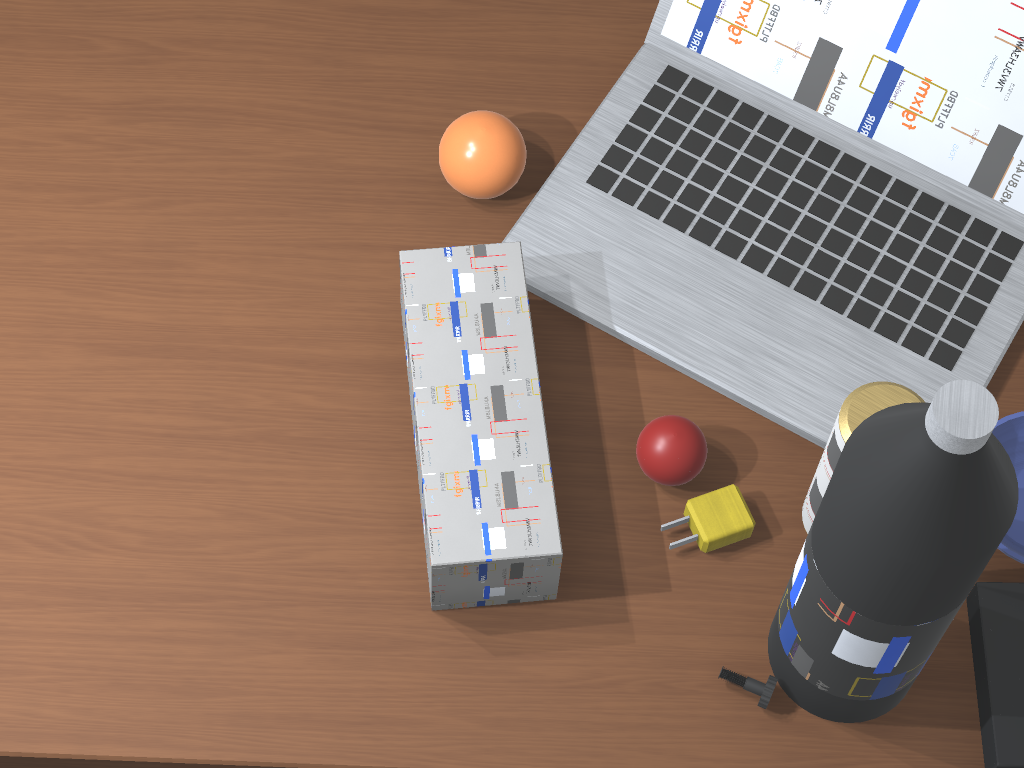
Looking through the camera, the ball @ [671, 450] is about 1.2m away.
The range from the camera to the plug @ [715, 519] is 1.2m.
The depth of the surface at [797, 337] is 1.3m.
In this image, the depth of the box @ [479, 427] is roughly 1.2m.
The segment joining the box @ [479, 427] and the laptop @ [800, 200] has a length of 0.3m.
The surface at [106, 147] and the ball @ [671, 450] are 0.4m apart.
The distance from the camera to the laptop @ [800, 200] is 1.3m.
